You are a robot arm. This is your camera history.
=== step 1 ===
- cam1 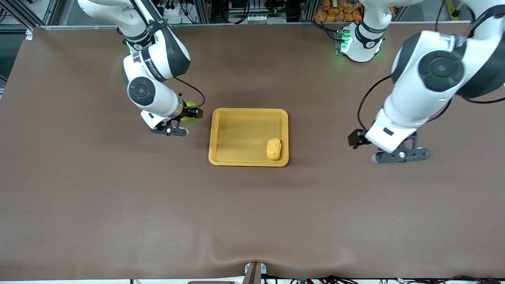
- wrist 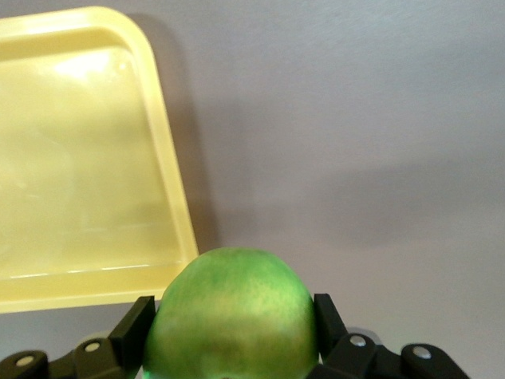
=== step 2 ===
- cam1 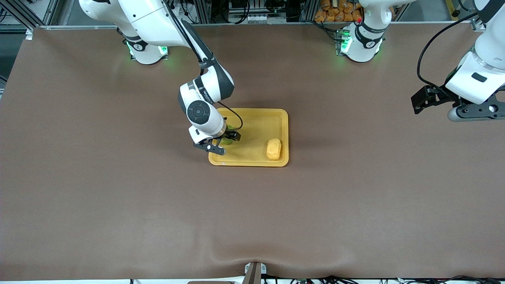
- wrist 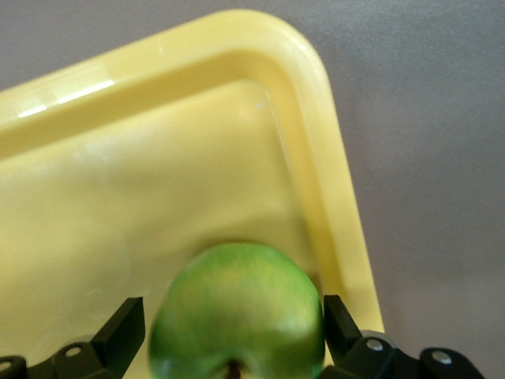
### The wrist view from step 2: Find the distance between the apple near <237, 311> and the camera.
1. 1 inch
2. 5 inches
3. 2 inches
2.

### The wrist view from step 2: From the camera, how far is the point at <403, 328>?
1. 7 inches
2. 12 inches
1.

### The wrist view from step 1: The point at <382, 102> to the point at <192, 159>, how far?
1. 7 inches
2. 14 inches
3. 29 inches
1.

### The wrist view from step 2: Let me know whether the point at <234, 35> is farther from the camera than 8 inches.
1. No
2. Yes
1.

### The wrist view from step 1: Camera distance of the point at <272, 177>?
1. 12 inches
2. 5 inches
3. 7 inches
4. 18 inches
1.

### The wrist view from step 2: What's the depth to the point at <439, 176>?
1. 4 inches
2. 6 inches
2.

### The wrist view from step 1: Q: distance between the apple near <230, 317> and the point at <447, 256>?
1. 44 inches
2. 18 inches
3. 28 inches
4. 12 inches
4.

